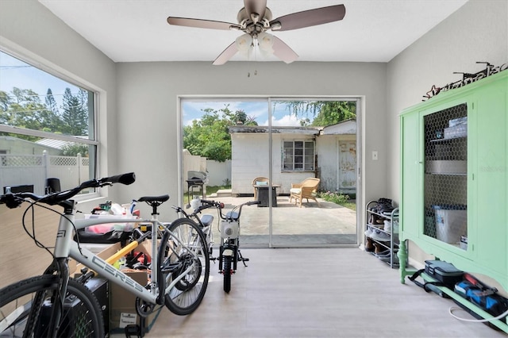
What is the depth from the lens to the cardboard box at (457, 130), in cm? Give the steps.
Edge pixels: (444, 133), (467, 130)
Real span across the view ≈ 18.5 cm
Span in pixels = √((467 - 444)² + (133 - 130)²) = 23 px
Focal length ≈ 230 px
Distance from the camera = focal length × real span / span in pixels = 230 × 18.5 / 23 = 185.0 cm
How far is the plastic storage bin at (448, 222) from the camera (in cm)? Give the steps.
Edge pixels: (450, 205), (450, 244)
Real span across the view ≈ 31.3 cm
Span in pixels = 244 - 205 = 39 px
Distance from the camera = focal length × real span / span in pixels = 230 × 31.3 / 39 = 184.6 cm
